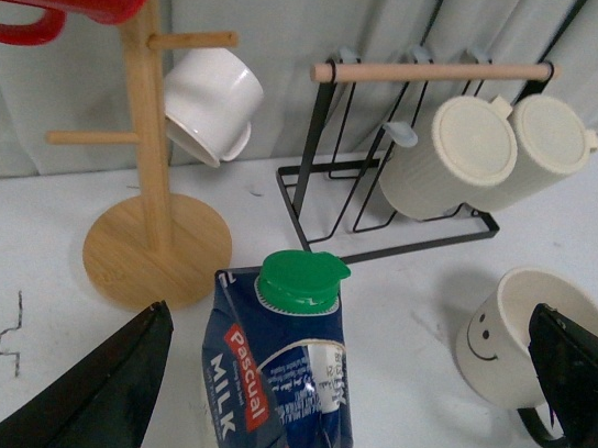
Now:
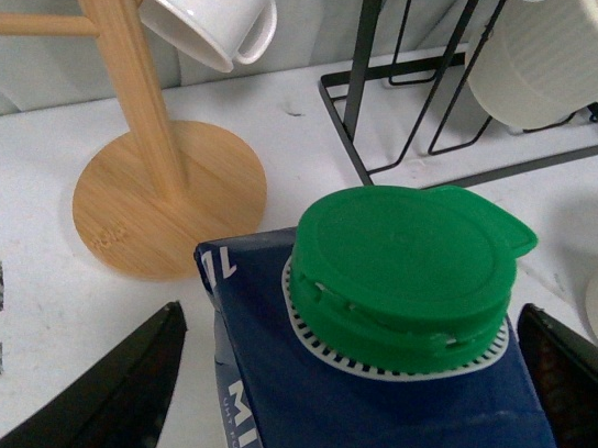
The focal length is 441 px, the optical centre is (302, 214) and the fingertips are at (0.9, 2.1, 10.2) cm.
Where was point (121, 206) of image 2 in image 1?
[120, 254]
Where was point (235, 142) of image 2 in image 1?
[210, 212]
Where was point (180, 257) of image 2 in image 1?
[163, 294]
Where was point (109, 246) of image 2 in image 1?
[110, 283]
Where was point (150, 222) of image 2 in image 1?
[142, 267]
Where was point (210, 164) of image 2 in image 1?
[190, 227]
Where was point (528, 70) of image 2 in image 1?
[413, 182]
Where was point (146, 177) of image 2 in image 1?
[142, 233]
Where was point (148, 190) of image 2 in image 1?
[142, 243]
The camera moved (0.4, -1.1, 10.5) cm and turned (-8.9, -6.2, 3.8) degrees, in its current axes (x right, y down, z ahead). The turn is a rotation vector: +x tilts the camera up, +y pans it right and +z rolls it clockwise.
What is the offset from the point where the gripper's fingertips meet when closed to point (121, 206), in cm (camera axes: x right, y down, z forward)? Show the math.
Same point in image 1: (120, 254)
Lens distortion: small
With the camera's turn undone = (120, 254) rotated by (8.9, 6.2, -3.8) degrees = (175, 195)
Shift in x = 175 - 121 = 54 px
Pixels from centre = 175 - 302 = -127 px
Depth = (focal length * move right - pixels from centre * move ahead) / shift = (441 * 0.4 - (-127) * 10.5) / 54 = (176.4 - (-1333.5)) / 54 = 1509.9 / 54 = 28.0 cm
Right of the camera = (x - centre x) * depth / focal length = (121 - 302) * 28.0 / 441 = -11.5 cm
Down from the camera = (y - centre y) * depth / focal length = (206 - 214) * 28.0 / 441 = -0.5 cm
Offset = (right, down, depth) - fingertips = (-11.5, -0.5, 28.0) - (0.9, 2.1, 10.2) = (-12.4, -2.6, 17.8) cm
Would closing now pinch that exact spot? no
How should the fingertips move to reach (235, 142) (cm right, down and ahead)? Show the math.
Same point in image 1: (210, 212)
Lens distortion: small
With the camera's turn undone = (210, 212) rotated by (8.9, 6.2, -3.8) degrees = (256, 148)
Shift in x = 256 - 235 = 21 px
Pixels from centre = 256 - 302 = -46 px
Depth = (focal length * move right - pixels from centre * move ahead) / shift = (441 * 0.4 - (-46) * 10.5) / 21 = (176.4 - (-483)) / 21 = 659.4 / 21 = 31.4 cm
Right of the camera = (x - centre x) * depth / focal length = (235 - 302) * 31.4 / 441 = -4.8 cm
Down from the camera = (y - centre y) * depth / focal length = (142 - 214) * 31.4 / 441 = -5.1 cm
Offset = (right, down, depth) - fingertips = (-4.8, -5.1, 31.4) - (0.9, 2.1, 10.2) = (-5.7, -7.2, 21.2) cm
Would closing now pinch that exact spot? no
